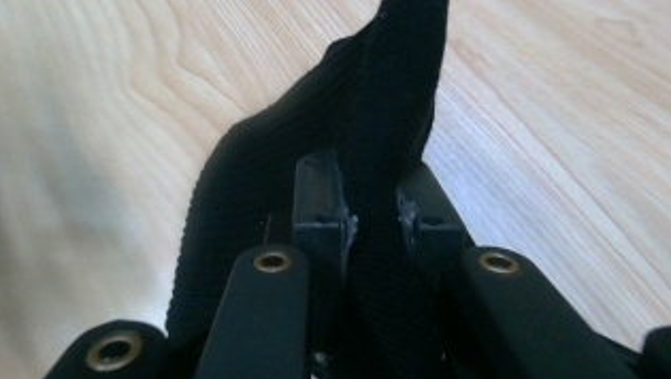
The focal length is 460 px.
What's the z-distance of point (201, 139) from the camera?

Somewhere near 197mm.

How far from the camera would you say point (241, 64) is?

Point (241, 64) sits about 213mm away.

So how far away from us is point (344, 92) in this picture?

About 109mm from the camera.

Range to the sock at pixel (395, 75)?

That's 97mm.

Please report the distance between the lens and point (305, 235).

Looks like 78mm.

